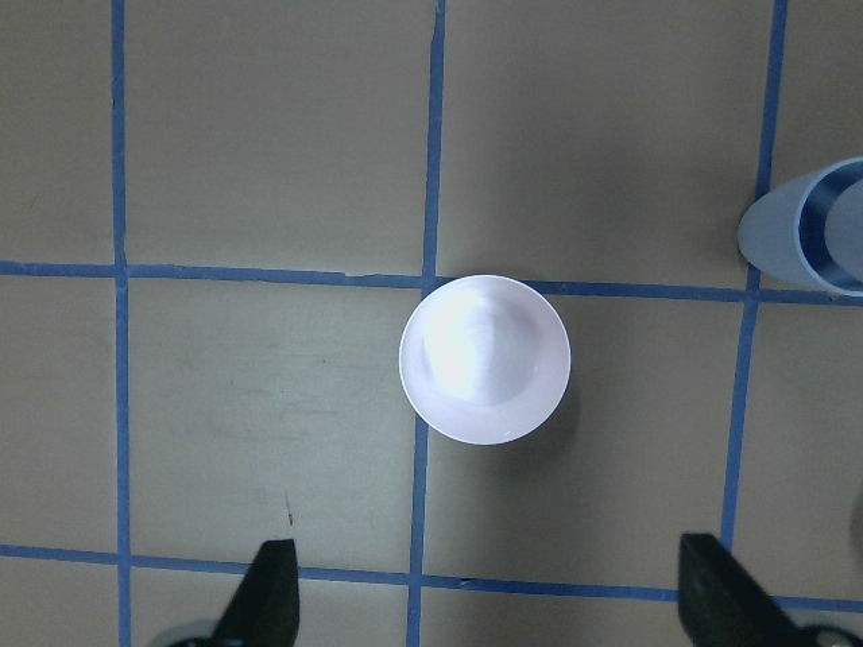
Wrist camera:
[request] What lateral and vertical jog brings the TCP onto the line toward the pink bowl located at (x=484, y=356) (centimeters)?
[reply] right by 2.5 cm, then up by 0.1 cm
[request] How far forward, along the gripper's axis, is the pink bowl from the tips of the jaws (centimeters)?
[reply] approximately 31.2 cm
